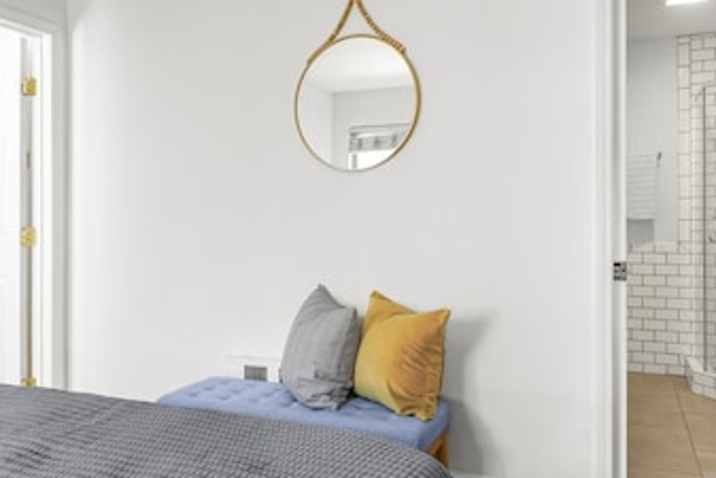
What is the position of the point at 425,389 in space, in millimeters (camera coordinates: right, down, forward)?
(251, 544, 2182)

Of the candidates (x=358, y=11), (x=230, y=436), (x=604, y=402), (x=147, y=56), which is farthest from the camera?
(x=147, y=56)

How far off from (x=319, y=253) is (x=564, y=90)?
4.07ft

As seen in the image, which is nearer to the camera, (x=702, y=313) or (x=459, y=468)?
(x=459, y=468)

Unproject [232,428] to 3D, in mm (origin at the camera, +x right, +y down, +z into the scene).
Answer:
(-277, 421, 1371)

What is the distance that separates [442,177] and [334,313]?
71 centimetres

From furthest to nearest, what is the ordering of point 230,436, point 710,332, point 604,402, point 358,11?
point 710,332
point 358,11
point 604,402
point 230,436

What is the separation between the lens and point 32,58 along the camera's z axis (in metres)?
3.29

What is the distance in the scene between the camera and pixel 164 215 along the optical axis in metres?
3.08

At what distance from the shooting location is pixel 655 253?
4393 millimetres

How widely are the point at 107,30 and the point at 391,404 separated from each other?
2.48 metres

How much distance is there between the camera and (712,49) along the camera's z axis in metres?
4.17

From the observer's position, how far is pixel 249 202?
2864 mm

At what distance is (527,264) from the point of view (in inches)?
91.0

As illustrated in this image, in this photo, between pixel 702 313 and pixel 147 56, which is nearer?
pixel 147 56

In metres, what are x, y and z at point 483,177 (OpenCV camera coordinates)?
(0.51, -0.25, 2.38)

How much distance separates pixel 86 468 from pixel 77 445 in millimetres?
136

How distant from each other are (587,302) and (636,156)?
8.85 feet

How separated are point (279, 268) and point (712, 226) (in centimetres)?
319

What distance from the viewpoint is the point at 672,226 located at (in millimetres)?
4352

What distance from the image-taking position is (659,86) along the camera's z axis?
4.34m

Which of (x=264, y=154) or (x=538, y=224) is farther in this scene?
(x=264, y=154)

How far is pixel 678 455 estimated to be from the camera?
2856 millimetres
